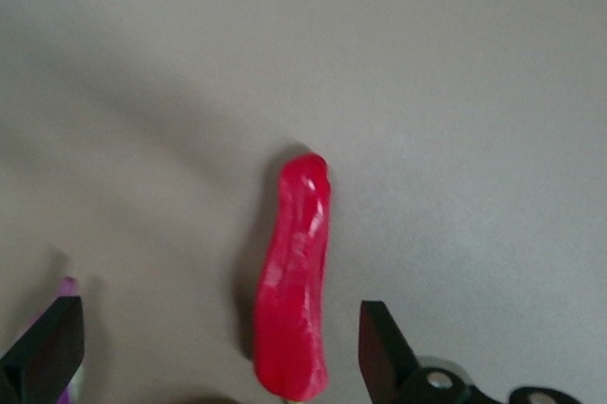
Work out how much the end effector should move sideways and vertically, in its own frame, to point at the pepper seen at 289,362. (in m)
Right: 0.030 metres / down: 0.053 metres.
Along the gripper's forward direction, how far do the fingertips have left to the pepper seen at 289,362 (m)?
0.071 metres.
